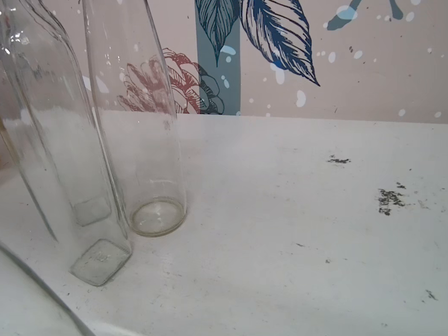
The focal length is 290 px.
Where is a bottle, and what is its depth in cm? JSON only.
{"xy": [23, 61], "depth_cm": 17.7}
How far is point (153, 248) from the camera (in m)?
0.310
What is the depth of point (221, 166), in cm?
42.6
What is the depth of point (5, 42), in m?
0.172
